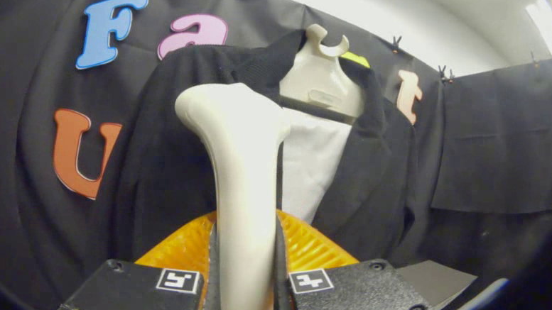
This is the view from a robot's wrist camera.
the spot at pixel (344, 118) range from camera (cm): 26.4
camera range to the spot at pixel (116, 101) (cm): 52.3
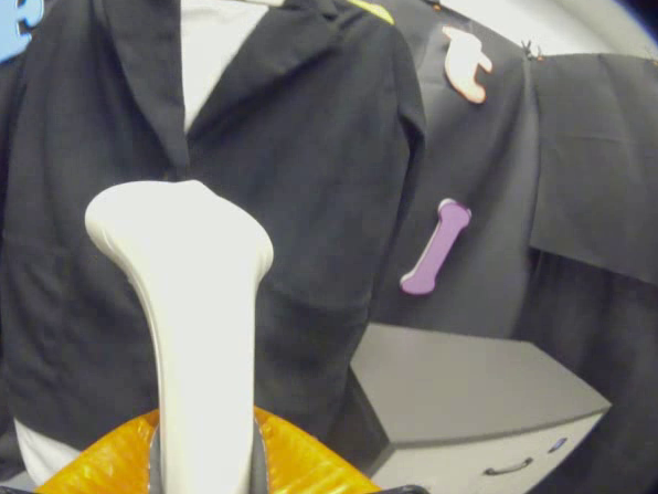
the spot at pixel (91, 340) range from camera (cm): 23.3
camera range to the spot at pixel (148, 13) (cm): 23.1
